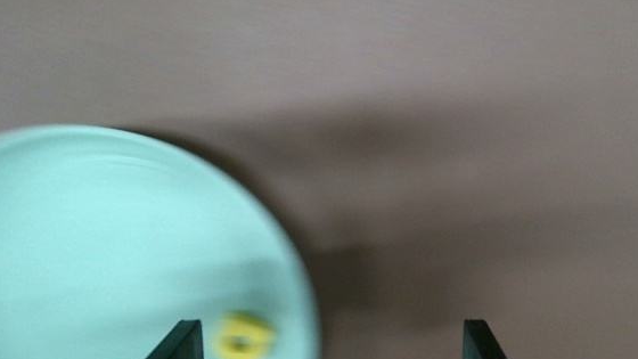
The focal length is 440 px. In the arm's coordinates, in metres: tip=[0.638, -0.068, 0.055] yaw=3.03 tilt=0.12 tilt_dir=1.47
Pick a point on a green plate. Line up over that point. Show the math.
Green plate: pixel (96, 249)
Where the gripper would land: (342, 258)
Offset right in the image ≈ -0.122 m
Offset up in the image ≈ 0.010 m
Image right, in the arm's axes = (cos(yaw), sin(yaw)) = (cos(3.03), sin(3.03)) = (-0.994, 0.111)
Image up, in the arm's axes = (-sin(yaw), cos(yaw)) = (-0.111, -0.994)
Move = offset right × image right + offset up × image up = -0.122 × (-0.994, 0.111) + 0.010 × (-0.111, -0.994) = (0.120, -0.023) m
Target = tip + move = (0.638, -0.068) + (0.120, -0.023) = (0.758, -0.091) m
Length of the move = √(0.120² + (-0.023)²) = 0.122 m
Lined up already (within 0.02 m)? 0.122 ≥ 0.02, so no
